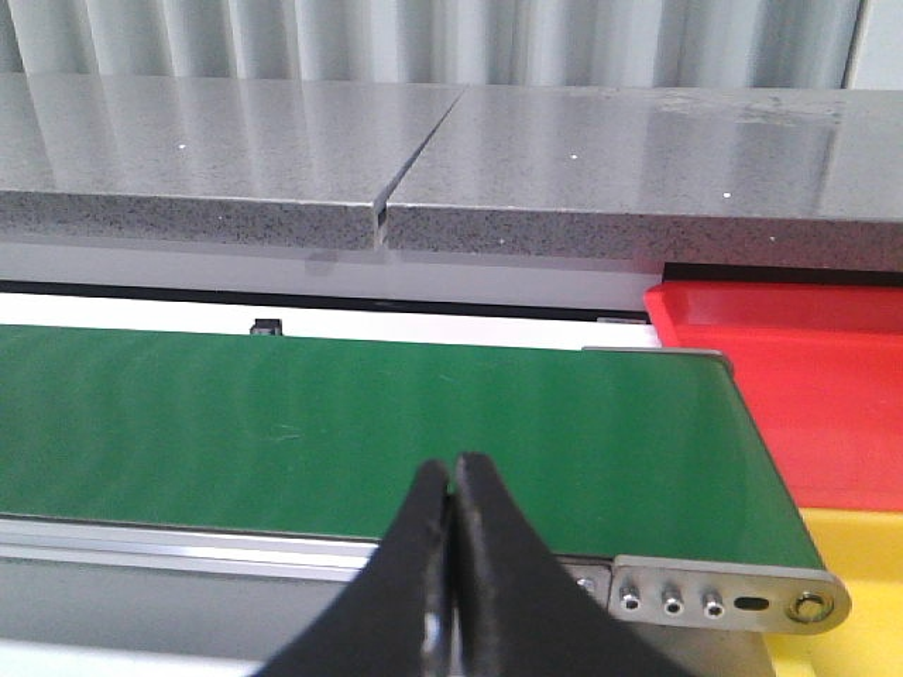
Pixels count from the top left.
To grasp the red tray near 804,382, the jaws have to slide right.
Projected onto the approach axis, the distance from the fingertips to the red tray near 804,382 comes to 13.4 in.
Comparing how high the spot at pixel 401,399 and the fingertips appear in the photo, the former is higher.
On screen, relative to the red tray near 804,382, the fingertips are lower.
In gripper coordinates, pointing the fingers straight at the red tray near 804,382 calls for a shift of 9.5 in right and 5.4 in down.
